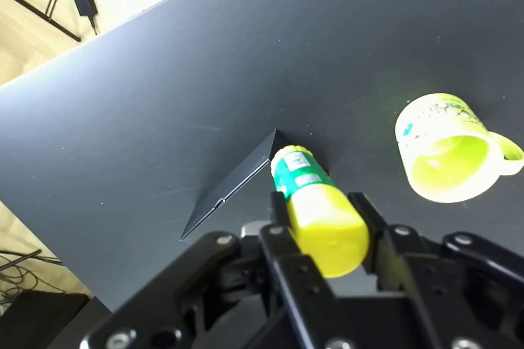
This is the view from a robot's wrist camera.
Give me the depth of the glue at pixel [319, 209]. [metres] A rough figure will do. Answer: The camera is 0.14 m from the glue at pixel [319, 209].
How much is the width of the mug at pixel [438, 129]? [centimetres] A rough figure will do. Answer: Best guess: 12 cm.
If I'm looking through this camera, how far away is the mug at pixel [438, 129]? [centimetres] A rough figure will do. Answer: I'd say 35 cm.
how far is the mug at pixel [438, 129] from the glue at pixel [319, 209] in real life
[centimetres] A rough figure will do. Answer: 26 cm
